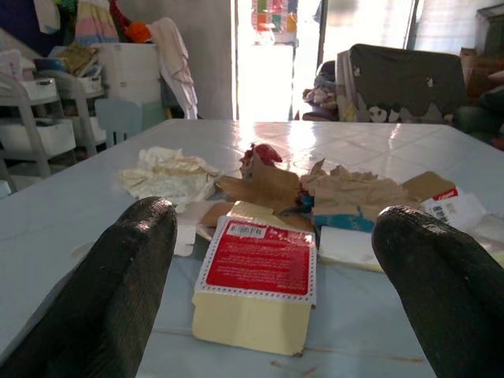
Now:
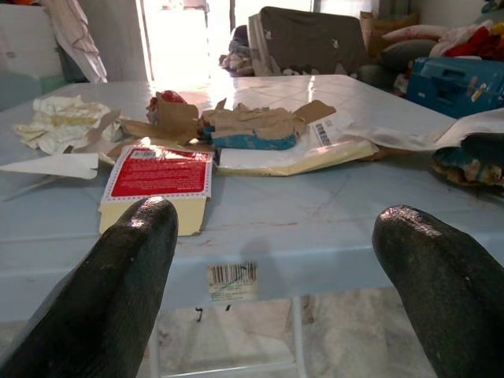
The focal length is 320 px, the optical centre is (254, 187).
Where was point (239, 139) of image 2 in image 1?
[342, 219]
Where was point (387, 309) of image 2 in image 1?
out of view
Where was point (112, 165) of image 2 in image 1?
[208, 242]
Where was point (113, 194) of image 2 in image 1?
[207, 281]
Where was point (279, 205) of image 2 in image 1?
[395, 323]
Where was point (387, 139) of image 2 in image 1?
out of view
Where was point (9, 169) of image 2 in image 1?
hidden
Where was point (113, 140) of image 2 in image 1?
[206, 197]
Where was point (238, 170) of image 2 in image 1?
[341, 260]
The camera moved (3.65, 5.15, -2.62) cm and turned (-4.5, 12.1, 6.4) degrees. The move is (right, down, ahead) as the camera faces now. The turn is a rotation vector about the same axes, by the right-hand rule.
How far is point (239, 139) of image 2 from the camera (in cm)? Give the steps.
In image 1: (342, 219)
Lens distortion: small
With the camera's turn undone = (342, 219) rotated by (4.5, -12.1, -6.4) degrees = (274, 187)
Shift in y = 187 - 139 = 48 px
Pixels from centre = 187 - 187 = 0 px
Depth = (focal length * move down - pixels from centre * move ahead) / shift = (320 * 5.15 - 0 * (-2.62)) / 48 = (1648 - 0) / 48 = 1648 / 48 = 34.3 cm
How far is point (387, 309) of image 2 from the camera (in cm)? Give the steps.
In image 1: out of view, so can't triangulate
Depth: about 108.3 cm
